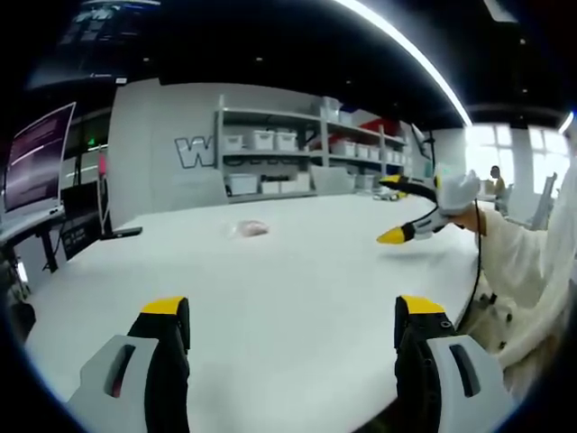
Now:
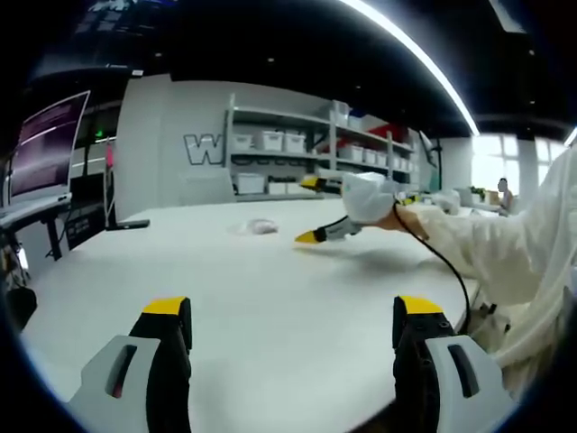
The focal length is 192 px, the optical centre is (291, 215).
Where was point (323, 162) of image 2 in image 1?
[315, 159]
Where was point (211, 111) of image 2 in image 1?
[201, 113]
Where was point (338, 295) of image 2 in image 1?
[335, 295]
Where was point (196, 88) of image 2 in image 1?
[185, 91]
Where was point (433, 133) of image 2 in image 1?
[425, 126]
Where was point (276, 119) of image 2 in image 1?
[266, 118]
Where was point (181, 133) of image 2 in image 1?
[172, 137]
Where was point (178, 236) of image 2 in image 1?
[172, 242]
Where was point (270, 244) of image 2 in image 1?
[265, 244]
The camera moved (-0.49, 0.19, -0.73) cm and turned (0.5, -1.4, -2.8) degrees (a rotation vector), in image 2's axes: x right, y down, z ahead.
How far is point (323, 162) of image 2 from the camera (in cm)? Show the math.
In image 1: (315, 159)
Lens distortion: small
Corrected for the turn = (315, 159) rotated by (-0.5, 1.4, 2.8) degrees = (322, 162)
Parallax in x = 322 - 323 = -1 px, too small to triangulate
Depth by eye: about 320.3 cm
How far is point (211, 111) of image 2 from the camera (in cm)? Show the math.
In image 1: (201, 113)
Lens distortion: too large to triangulate
Depth by eye: about 242.3 cm
